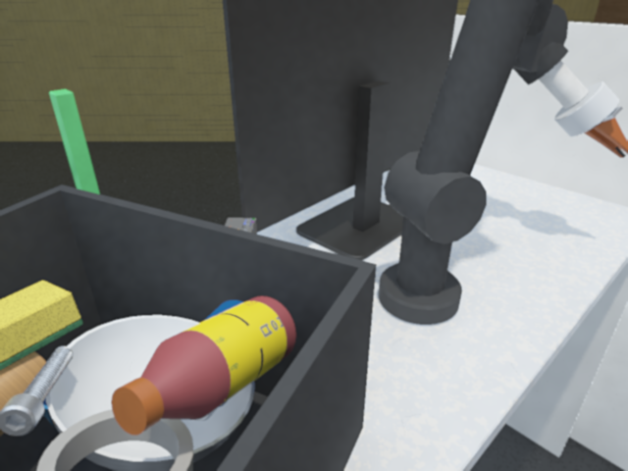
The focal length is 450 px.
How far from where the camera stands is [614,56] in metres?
0.903

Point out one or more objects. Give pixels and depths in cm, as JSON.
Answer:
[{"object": "bolt", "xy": [30, 401], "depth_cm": 31.9}, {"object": "bottle", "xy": [206, 365], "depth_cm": 28.8}, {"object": "monitor", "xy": [332, 107], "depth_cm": 71.6}]

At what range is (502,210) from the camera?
968mm

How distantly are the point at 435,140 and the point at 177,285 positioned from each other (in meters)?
0.357

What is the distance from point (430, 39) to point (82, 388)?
0.810 m

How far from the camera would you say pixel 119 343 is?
46.6cm

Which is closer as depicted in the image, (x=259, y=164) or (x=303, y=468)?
(x=303, y=468)

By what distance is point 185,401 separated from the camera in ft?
0.918

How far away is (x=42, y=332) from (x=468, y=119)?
1.660 feet

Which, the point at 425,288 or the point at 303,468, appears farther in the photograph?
the point at 425,288

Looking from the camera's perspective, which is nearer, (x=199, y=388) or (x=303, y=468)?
(x=199, y=388)

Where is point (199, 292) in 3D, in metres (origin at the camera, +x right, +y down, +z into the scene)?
(-0.128, 0.064, 0.503)

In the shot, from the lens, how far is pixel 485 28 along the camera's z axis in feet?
1.635

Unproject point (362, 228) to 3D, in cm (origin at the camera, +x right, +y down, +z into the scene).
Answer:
(9.3, -1.4, 86.3)

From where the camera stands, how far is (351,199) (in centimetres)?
99.2

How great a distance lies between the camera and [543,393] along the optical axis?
1306 mm

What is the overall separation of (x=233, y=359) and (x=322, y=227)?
0.591 m

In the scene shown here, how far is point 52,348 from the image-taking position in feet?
1.865
